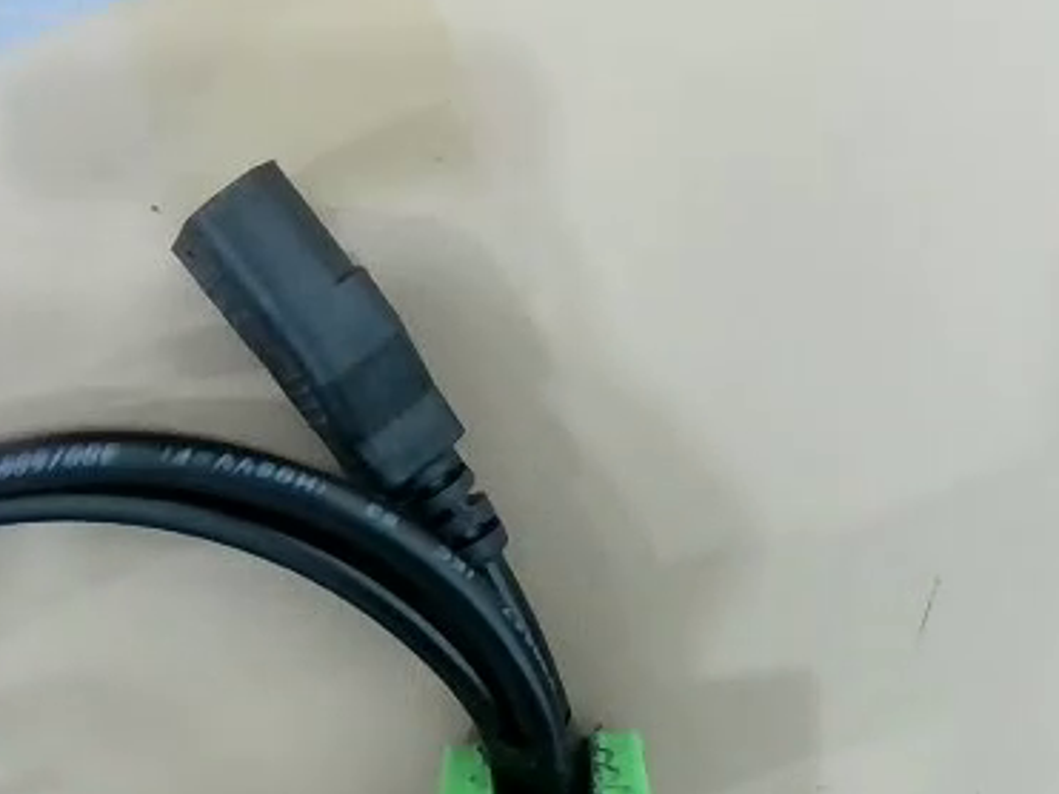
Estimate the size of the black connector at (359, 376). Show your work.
True size: about 6.0 cm
Opposite edges: (216, 194), (497, 551)
Size in the image = sqrt((497 - 216)^2 + (551 - 194)^2) = 454 px
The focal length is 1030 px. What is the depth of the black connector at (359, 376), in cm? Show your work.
Distance from the camera = focal length * true size / size in the image = 1030 * 6.0 / 454 = 13.6 cm
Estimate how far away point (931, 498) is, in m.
0.16
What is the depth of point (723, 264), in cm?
15.1
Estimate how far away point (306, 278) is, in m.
0.12
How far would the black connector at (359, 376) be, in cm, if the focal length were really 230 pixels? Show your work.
Distance from the camera = focal length * true size / size in the image = 230 * 6.0 / 454 = 3.0 cm
